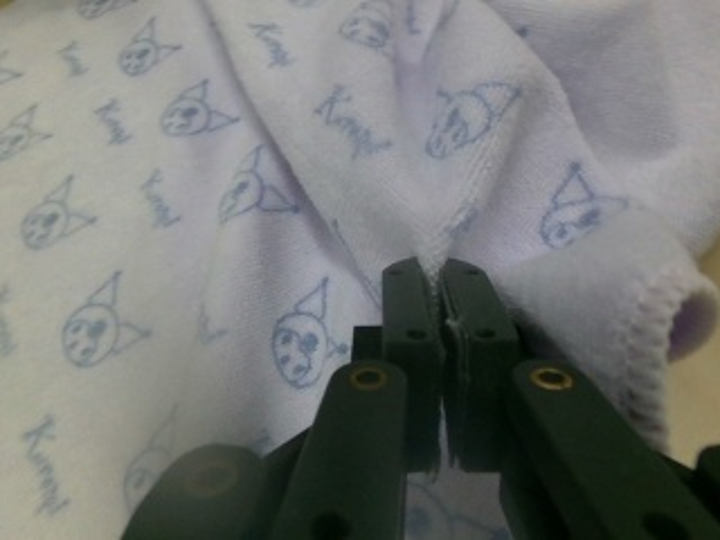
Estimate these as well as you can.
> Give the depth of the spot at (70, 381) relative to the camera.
147 millimetres
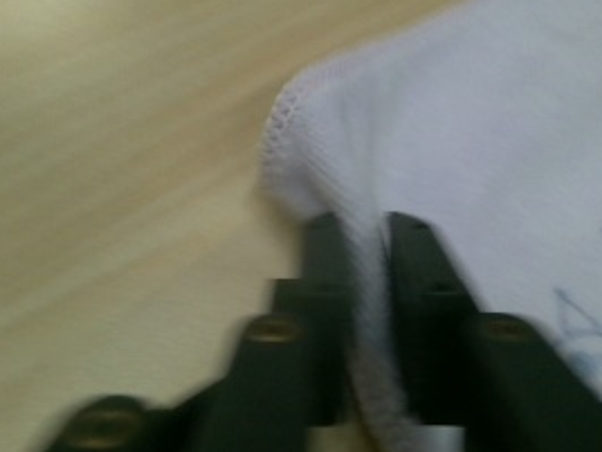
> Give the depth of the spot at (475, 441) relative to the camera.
67 millimetres
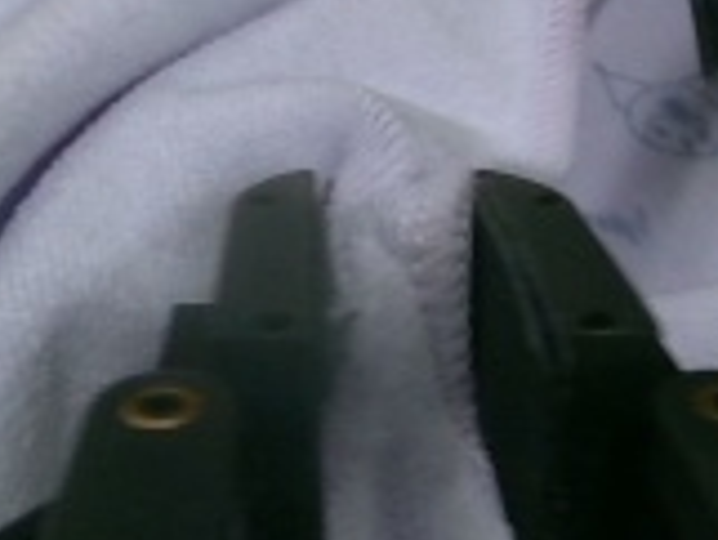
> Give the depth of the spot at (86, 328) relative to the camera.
98 millimetres
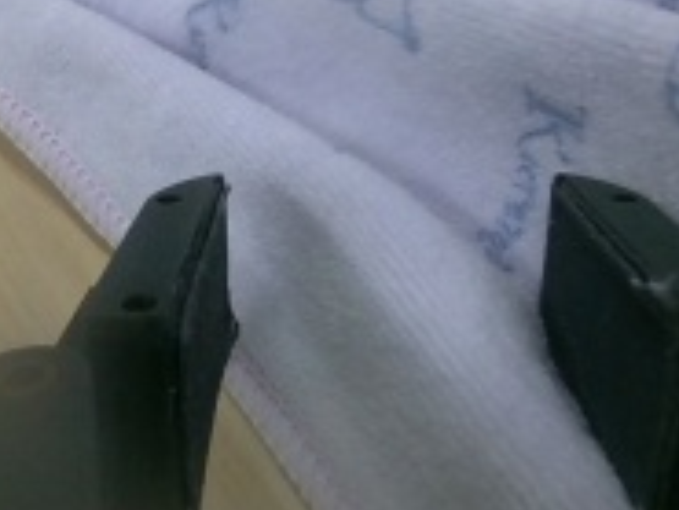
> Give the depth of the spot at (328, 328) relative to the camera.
97 millimetres
